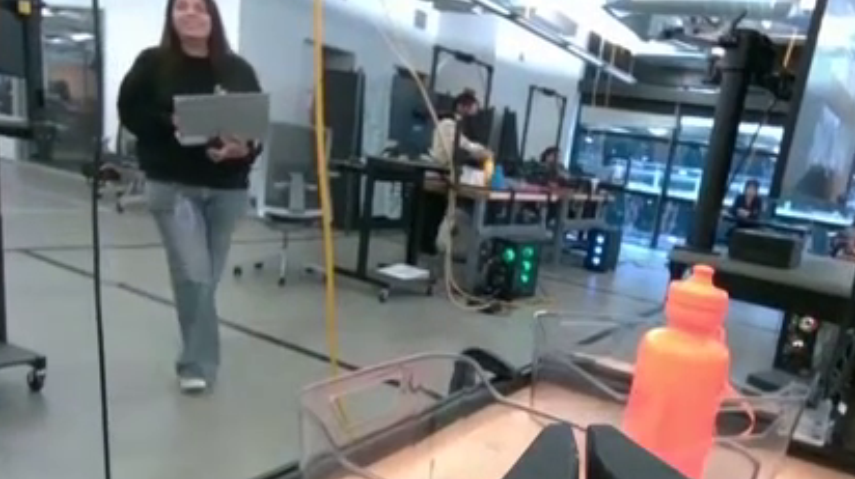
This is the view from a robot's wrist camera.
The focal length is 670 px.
Operator: Tool tip moves 30 in along its heading. Still short of the orange bottle afterwards?
Robot: No
Operator: is the orange bottle more right than the gripper fingers
Robot: Yes
